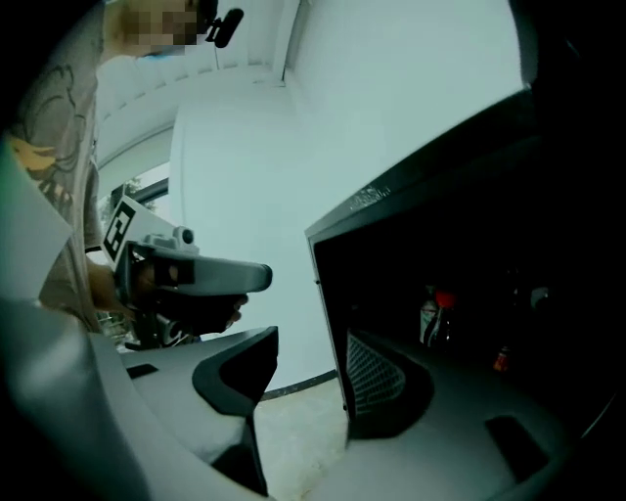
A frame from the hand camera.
Can you tell how far the spot at [269, 180] is from the camera, in centimetres?
Answer: 83.0
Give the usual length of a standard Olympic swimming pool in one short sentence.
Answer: An Olympic swimming pool is 50 metres long.
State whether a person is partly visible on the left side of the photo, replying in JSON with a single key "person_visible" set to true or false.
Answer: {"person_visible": true}
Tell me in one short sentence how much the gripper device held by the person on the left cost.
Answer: I can't tell what the device cost from a photo.
For the spot at [275, 170] and the spot at [218, 267], how much farther from the camera is the first, in centimetres?
Answer: 73.2
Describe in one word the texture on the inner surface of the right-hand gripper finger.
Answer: Ridged
If I'm looking through this camera, how far away is the spot at [445, 300], in centimetres?
Answer: 27.7
